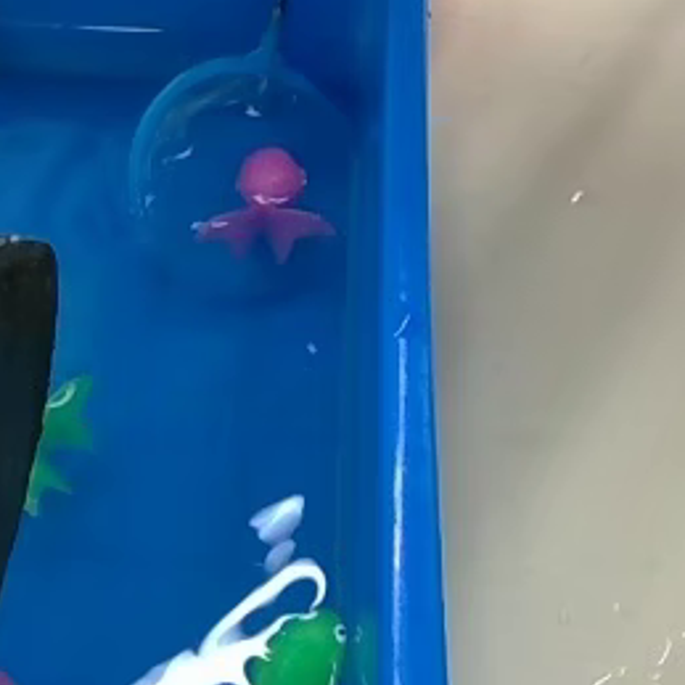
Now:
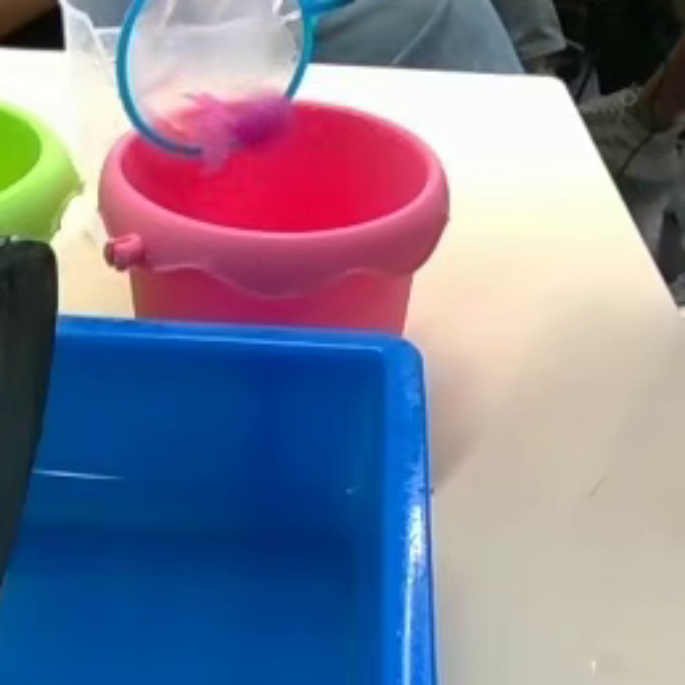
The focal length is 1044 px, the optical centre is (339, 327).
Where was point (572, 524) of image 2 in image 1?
[562, 89]
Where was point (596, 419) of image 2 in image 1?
out of view
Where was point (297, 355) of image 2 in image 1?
out of view
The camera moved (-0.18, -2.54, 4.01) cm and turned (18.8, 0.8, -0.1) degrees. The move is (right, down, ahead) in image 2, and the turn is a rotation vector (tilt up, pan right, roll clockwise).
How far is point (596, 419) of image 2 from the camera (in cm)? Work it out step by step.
Match in image 1: out of view, so can't triangulate
Depth by eye ≈ 38.4 cm
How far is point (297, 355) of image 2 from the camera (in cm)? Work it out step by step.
Match in image 1: out of view, so can't triangulate
Depth by eye ≈ 27.4 cm
